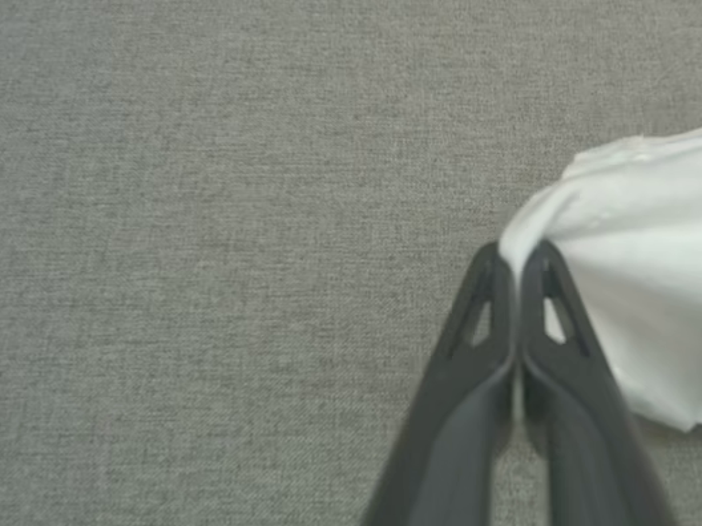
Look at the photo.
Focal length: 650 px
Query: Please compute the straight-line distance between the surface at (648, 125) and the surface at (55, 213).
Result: Approximately 19.1 centimeters
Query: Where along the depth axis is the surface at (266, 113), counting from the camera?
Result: Approximately 22.3 centimeters
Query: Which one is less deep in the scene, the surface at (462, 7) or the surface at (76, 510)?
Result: The surface at (76, 510)
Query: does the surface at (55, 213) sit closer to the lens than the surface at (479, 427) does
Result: No
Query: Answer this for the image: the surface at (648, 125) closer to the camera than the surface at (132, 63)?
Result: Yes
